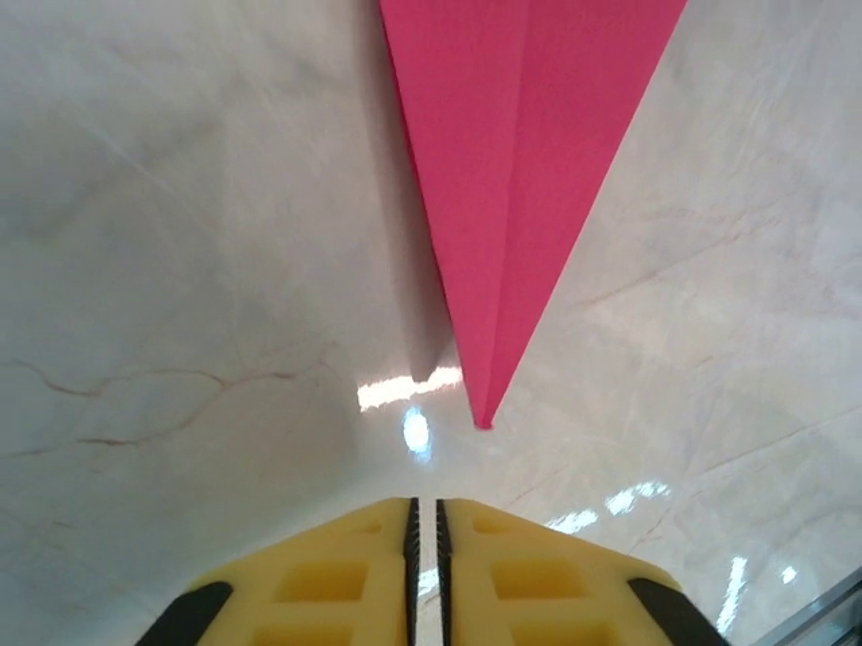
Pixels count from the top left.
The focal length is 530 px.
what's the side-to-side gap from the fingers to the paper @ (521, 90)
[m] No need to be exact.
0.02 to the right
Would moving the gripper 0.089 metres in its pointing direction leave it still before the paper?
No.
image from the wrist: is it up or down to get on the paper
up
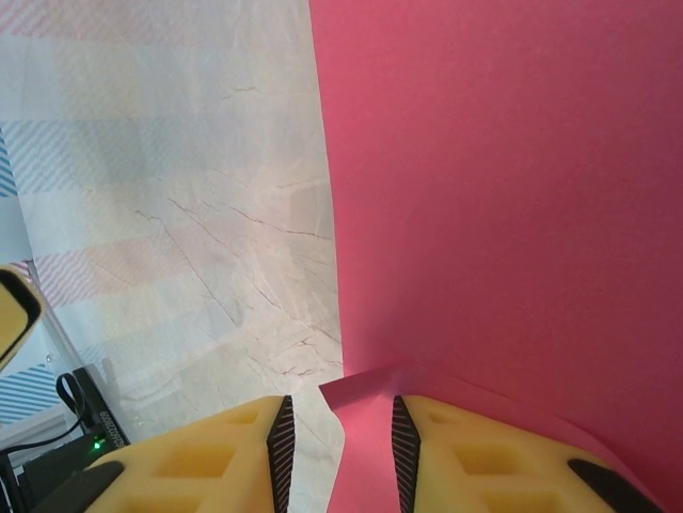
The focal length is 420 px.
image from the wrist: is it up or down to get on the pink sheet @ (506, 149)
up
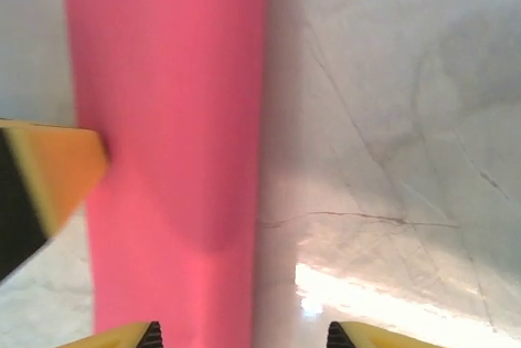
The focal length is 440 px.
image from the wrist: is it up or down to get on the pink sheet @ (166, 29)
up
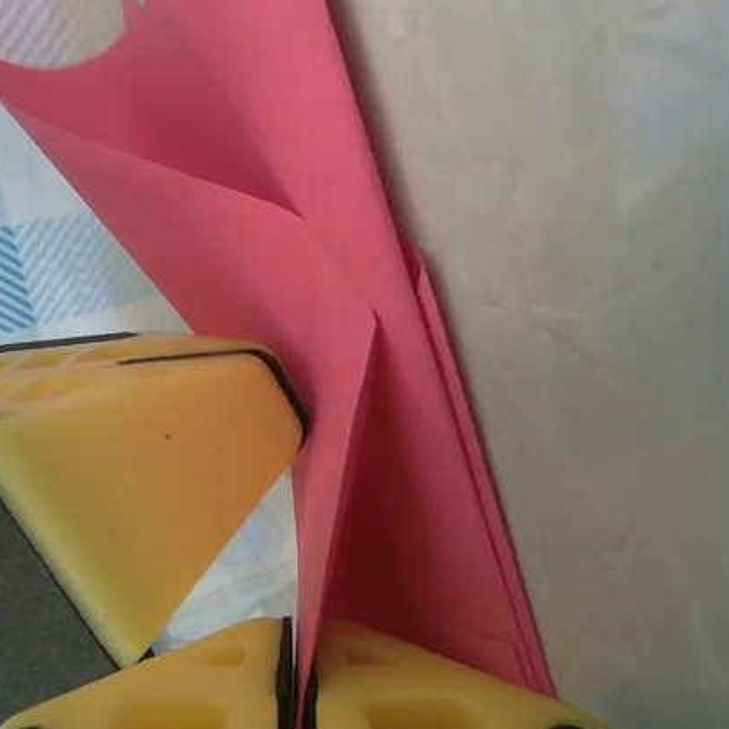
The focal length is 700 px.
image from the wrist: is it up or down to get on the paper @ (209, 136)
up
